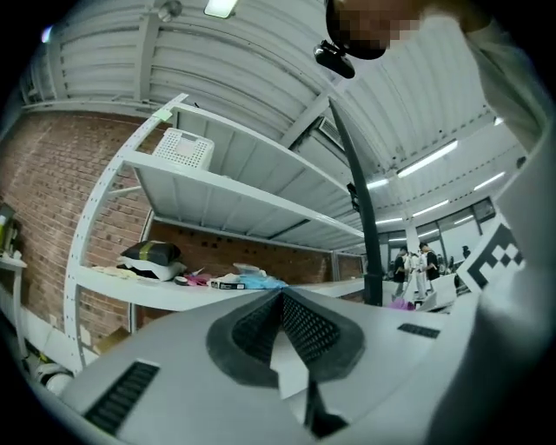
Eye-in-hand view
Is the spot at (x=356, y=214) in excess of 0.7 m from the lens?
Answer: yes
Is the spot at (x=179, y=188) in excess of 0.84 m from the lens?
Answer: no
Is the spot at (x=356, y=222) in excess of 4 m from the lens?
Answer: no
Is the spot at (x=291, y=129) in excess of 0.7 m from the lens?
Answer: yes
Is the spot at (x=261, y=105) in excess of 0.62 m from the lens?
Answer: yes
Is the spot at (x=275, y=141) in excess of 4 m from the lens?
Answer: no
